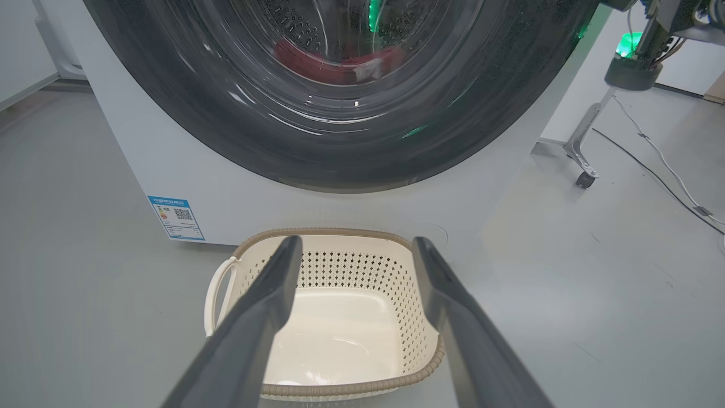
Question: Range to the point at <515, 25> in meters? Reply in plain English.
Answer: 0.244 m, roughly.

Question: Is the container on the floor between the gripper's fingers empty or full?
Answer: Empty

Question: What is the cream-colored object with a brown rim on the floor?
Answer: A basket

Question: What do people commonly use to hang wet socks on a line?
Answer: Clothespins

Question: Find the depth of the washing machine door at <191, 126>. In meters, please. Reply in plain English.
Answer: The depth is 0.314 m.

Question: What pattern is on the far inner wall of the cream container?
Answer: It has rows of small holes.

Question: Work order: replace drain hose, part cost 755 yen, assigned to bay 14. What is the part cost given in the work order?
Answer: The part cost is 755 yen.

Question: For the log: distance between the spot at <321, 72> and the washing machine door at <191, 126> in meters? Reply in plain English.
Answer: About 0.171 m.

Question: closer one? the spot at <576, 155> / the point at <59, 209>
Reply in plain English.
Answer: The point at <59, 209> sits closer.

